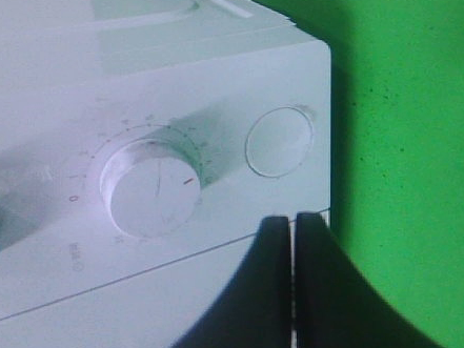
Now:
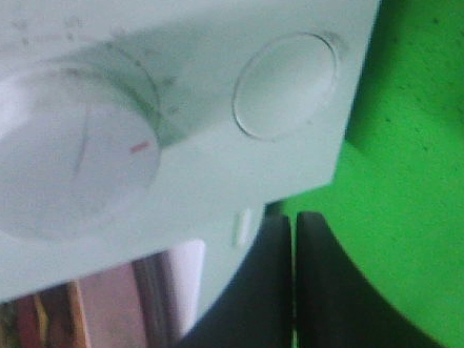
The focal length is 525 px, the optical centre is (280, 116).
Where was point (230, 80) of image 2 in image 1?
[241, 140]
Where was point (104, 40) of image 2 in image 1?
[167, 125]
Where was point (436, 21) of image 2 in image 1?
[373, 90]
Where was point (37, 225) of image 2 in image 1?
[138, 228]
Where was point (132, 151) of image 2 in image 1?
[184, 184]
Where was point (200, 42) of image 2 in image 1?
[219, 120]
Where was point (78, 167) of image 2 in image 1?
[157, 193]
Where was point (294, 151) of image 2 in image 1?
[293, 184]
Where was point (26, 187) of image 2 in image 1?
[132, 205]
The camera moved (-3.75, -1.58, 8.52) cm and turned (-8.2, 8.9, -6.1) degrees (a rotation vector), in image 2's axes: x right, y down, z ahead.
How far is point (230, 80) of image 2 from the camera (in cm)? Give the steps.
Match in image 1: (241, 140)
Lens distortion: small
Without the rotation = (241, 140) rotated by (8.2, -8.9, 6.1) degrees = (159, 55)
Shift in x = 159 - 230 = -71 px
Pixels from centre = 159 - 280 = -121 px
Depth = (focal length * move right - pixels from centre * move ahead) / shift = (525 * (-3.75) - (-121) * 8.52) / (-71) = (-1968.75 - (-1030.92)) / (-71) = -937.83 / (-71) = 13.2 cm
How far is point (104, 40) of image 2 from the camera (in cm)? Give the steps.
Match in image 1: (167, 125)
Lens distortion: small
Without the rotation = (167, 125) rotated by (8.2, -8.9, 6.1) degrees = (80, 31)
Shift in x = 80 - 104 = -24 px
Pixels from centre = 80 - 280 = -200 px
Depth = (focal length * move right - pixels from centre * move ahead) / shift = (525 * (-3.75) - (-200) * 8.52) / (-24) = (-1968.75 - (-1704)) / (-24) = -264.75 / (-24) = 11.0 cm
